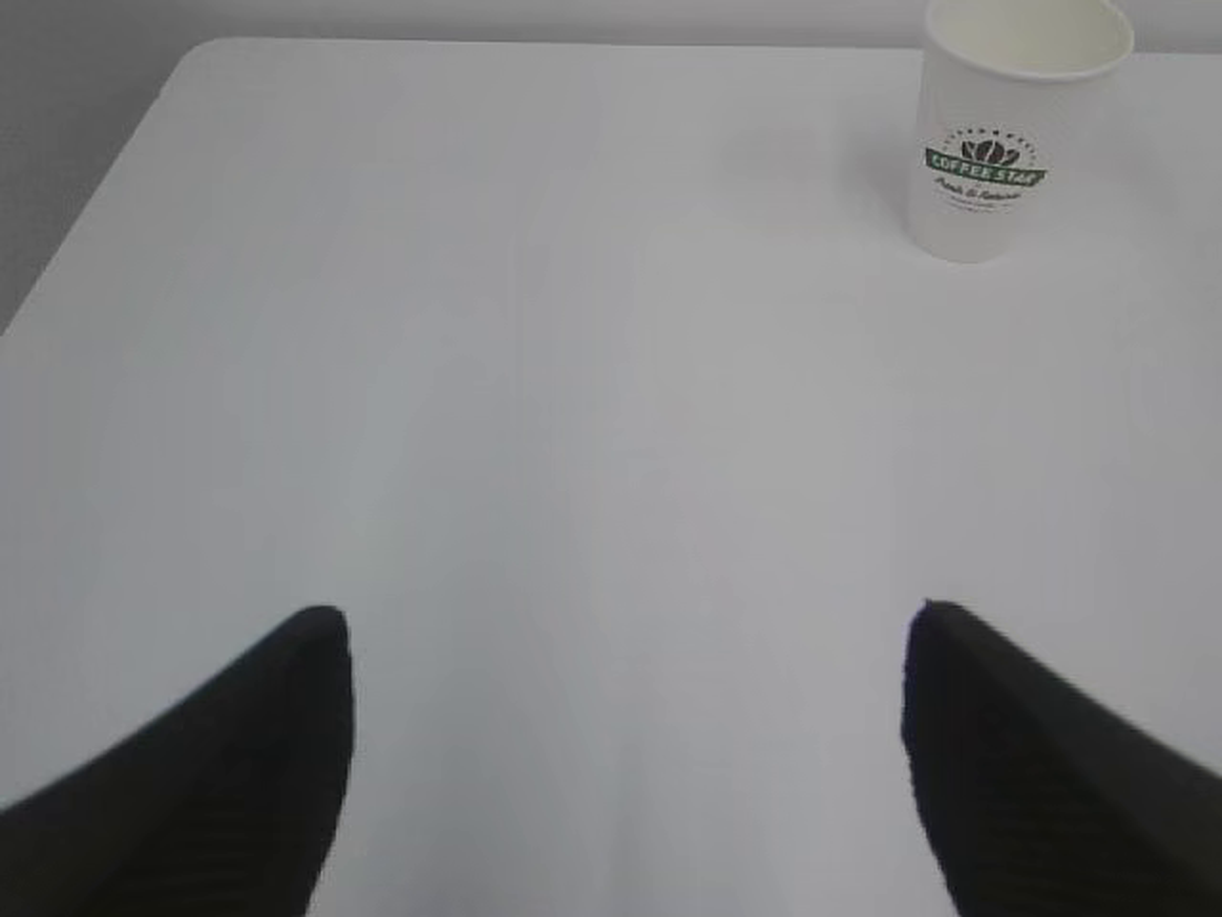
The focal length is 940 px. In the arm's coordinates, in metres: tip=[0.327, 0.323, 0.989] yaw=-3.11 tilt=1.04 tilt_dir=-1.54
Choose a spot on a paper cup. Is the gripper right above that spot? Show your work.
Paper cup: pixel (1003, 125)
Spot straight below the gripper: below the picture
Offset right in the picture ≈ 0.176 m
Offset up in the picture ≈ 0.331 m
Picture right, in the arm's axes = (cos(yaw), sin(yaw)) = (cos(-3.11), sin(-3.11)) = (-1.000, -0.032)
Picture up, in the arm's axes = (-sin(yaw), cos(yaw)) = (0.032, -1.000)
Move = offset right × picture right + offset up × picture up = 0.176 × (-1.000, -0.032) + 0.331 × (0.032, -1.000) = (-0.165, -0.337) m
Goal = tip + move = (0.327, 0.323) + (-0.165, -0.337) = (0.162, -0.014) m
Length of the move = √((-0.165)² + (-0.337)²) = 0.375 m
Lined up (within 0.02 m)? 0.375 ≥ 0.02, so no
